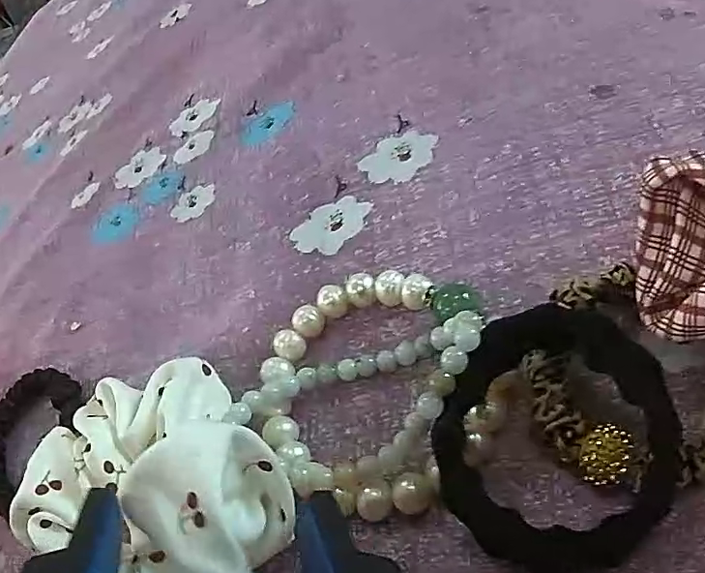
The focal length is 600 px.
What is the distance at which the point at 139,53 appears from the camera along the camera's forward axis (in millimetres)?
348

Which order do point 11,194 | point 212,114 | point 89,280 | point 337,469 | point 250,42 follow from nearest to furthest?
point 337,469 < point 89,280 < point 212,114 < point 250,42 < point 11,194

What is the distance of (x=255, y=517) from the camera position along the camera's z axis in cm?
11.3

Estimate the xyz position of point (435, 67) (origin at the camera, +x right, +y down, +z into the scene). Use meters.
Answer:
(0.035, -0.084, 0.219)

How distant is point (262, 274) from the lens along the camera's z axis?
193 mm

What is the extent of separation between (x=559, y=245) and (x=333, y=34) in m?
0.161

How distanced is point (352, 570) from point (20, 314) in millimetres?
216

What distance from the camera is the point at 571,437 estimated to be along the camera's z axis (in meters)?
0.123

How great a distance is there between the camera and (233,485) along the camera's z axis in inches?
4.40

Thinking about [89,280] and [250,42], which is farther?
[250,42]

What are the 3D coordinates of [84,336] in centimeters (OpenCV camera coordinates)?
(-10.2, 1.8, 21.1)

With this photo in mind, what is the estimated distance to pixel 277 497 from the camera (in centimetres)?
12.0

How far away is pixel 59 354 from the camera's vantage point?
21.2 centimetres

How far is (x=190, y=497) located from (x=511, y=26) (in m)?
0.205

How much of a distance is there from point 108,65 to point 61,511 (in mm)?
326

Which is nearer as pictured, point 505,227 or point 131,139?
point 505,227

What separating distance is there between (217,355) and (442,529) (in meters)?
0.090

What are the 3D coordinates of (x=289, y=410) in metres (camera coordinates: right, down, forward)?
(-0.017, 0.034, 0.160)

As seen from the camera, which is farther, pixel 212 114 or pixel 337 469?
pixel 212 114

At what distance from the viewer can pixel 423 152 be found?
196 mm

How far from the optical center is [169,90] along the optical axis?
296 mm

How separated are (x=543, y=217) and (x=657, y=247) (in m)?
0.050

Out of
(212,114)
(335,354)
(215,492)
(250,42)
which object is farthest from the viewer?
(250,42)
